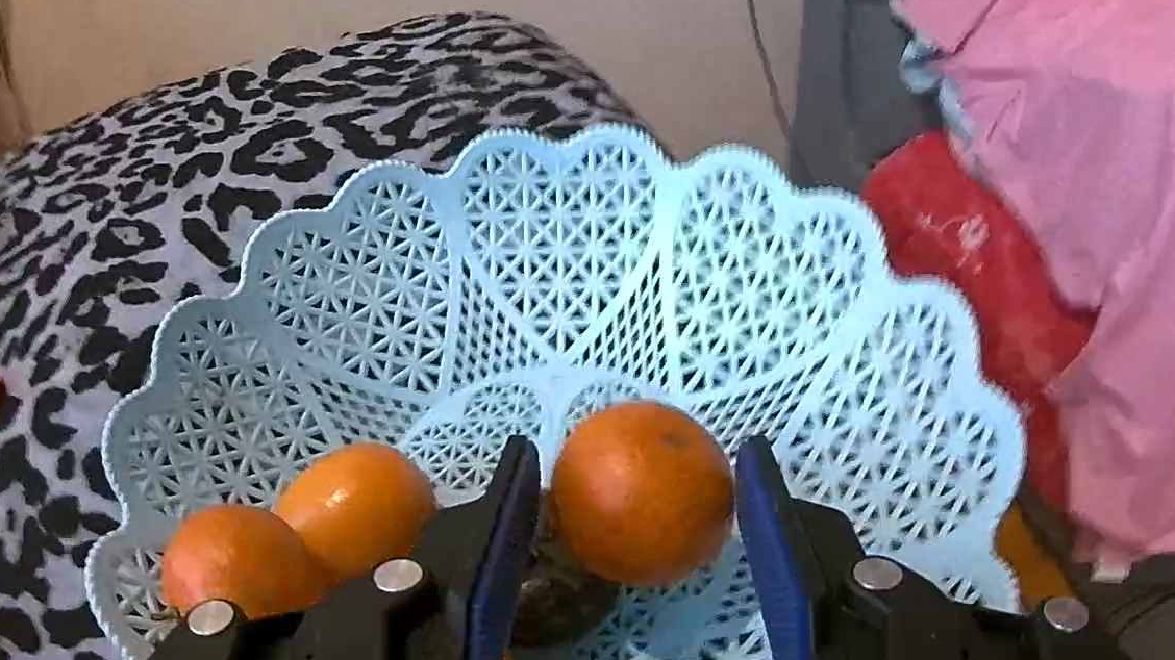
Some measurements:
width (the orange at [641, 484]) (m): 0.03
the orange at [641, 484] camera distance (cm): 11
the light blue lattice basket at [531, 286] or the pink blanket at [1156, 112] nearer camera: light blue lattice basket
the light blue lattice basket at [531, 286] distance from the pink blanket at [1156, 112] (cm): 82
